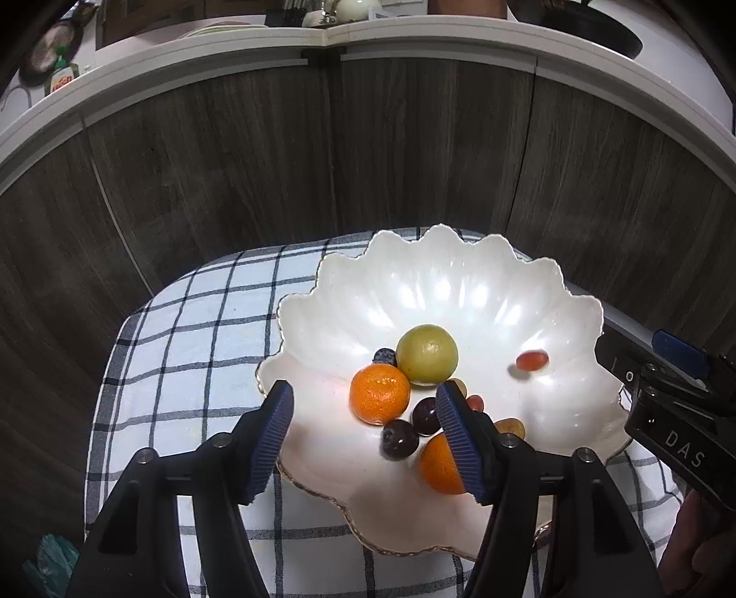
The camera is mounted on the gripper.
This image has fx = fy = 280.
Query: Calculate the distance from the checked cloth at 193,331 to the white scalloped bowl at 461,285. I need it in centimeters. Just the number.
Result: 29.5
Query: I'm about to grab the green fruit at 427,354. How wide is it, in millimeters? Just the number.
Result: 47
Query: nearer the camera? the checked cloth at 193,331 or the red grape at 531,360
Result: red grape
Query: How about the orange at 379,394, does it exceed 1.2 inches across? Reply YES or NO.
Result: YES
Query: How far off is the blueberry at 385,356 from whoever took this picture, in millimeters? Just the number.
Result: 231
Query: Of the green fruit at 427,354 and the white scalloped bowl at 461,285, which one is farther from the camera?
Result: white scalloped bowl
